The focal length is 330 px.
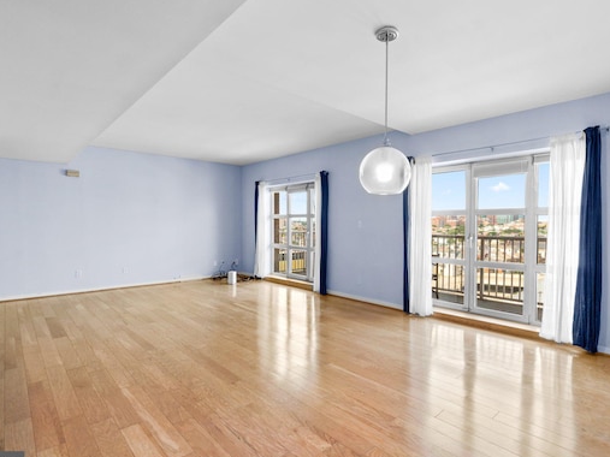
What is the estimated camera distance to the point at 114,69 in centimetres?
252

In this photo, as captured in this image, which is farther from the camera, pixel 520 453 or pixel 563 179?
pixel 563 179

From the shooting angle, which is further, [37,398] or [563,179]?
[563,179]

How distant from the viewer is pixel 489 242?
4.56m

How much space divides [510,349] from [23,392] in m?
4.47

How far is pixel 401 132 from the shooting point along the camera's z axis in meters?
5.21

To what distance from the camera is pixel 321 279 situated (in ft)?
21.0

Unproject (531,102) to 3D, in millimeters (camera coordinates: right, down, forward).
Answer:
(2550, -1415, 3565)

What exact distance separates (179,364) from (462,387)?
2.54 metres

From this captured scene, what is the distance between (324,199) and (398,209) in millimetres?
1656

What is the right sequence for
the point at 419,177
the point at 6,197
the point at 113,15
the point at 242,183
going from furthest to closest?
the point at 242,183 → the point at 6,197 → the point at 419,177 → the point at 113,15

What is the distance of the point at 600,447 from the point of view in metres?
1.91

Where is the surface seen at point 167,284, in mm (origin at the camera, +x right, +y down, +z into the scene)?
(-2925, 1198, 7445)

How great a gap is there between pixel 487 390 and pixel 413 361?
0.73 metres

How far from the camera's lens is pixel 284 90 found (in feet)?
11.8

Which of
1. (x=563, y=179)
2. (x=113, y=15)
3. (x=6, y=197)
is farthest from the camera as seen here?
(x=6, y=197)

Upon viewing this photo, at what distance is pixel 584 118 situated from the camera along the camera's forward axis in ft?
11.2

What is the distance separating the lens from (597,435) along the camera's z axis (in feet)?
6.65

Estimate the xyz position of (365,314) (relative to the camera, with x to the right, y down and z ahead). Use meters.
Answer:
(0.92, 1.28, 4.98)

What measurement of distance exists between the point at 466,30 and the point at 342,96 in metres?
1.41

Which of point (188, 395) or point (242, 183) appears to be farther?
point (242, 183)

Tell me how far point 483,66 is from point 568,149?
1654 mm

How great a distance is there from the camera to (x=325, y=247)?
6405 millimetres
